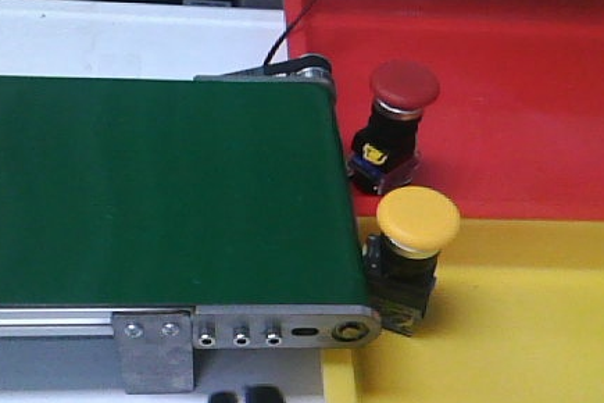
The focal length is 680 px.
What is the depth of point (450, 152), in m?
0.456
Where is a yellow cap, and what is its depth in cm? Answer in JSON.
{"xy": [417, 216], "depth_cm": 31.2}
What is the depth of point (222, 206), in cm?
32.0
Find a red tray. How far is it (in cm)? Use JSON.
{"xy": [558, 120], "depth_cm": 48.3}
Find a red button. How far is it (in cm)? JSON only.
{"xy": [404, 85], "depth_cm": 37.0}
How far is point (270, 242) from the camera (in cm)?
30.8
